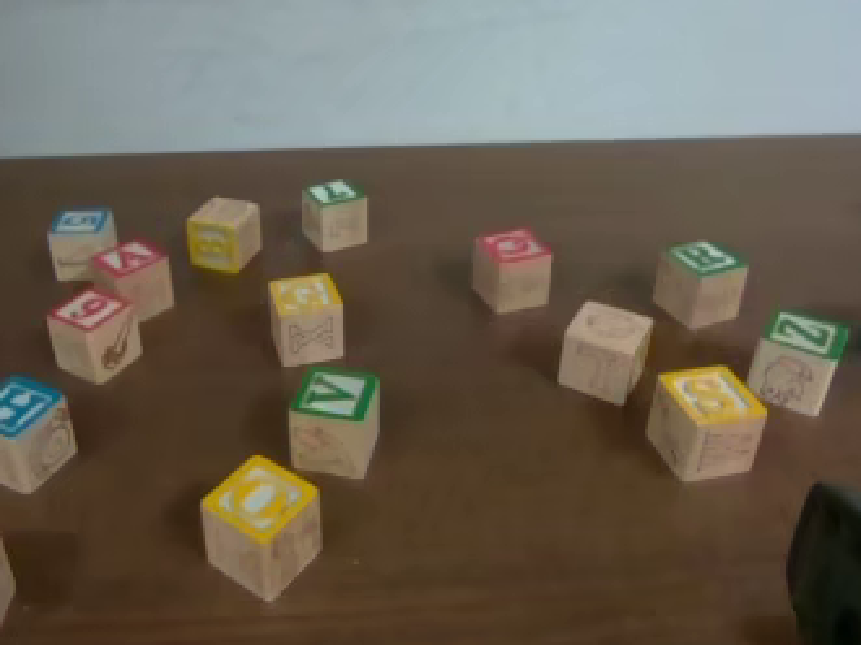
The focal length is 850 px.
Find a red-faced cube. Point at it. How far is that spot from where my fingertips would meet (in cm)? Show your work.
Where the fingertips would meet: at (314, 552), depth ~ 9.5 cm
Red-faced cube: at (94, 321), depth ~ 39.5 cm
Ahead = object depth - fingertip depth = 39.5 - 9.5 = 30.0 cm
Right of the fingertips ~ -10.5 cm
Down from the fingertips ~ -0.2 cm
Total distance = sqrt(ahead**2 + right**2 + down**2) = sqrt(30.0**2 + (-10.5)**2 + (-0.2)**2) = 31.8 cm
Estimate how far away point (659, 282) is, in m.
0.441
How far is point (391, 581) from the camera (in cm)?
29.5
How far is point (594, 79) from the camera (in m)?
0.613
